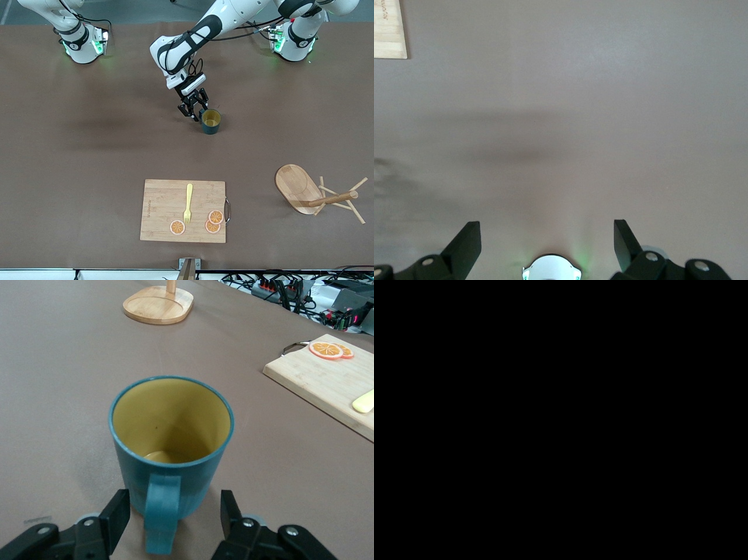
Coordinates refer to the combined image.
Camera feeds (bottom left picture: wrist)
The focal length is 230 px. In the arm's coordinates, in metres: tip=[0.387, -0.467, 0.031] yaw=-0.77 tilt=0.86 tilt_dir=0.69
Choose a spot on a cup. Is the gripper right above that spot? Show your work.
Cup: pixel (170, 426)
Where the gripper would land: (174, 507)
Error right in the picture ≈ -0.007 m
Error up in the picture ≈ 0.078 m
Picture right, in the arm's axes = (cos(yaw), sin(yaw)) = (cos(-0.77), sin(-0.77)) = (0.718, -0.696)
Picture up, in the arm's axes = (-sin(yaw), cos(yaw)) = (0.696, 0.718)
Move = error right × picture right + error up × picture up = -0.007 × (0.718, -0.696) + 0.078 × (0.696, 0.718) = (0.049, 0.061) m
Goal = tip + move = (0.387, -0.467) + (0.049, 0.061) = (0.436, -0.406) m
Length of the move = √(0.049² + 0.061²) = 0.078 m
Lined up (within 0.02 m)? 0.078 ≥ 0.02, so no
